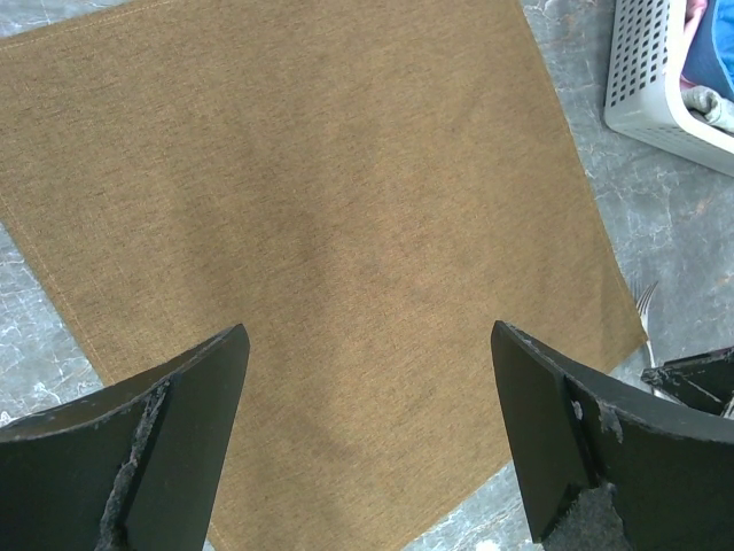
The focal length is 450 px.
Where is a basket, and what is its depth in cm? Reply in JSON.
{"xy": [646, 109], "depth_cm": 41.5}
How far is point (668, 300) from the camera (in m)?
0.53
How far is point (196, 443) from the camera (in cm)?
10.6
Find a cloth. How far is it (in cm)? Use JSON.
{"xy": [322, 175], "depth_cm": 36.5}
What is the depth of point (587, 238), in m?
0.48
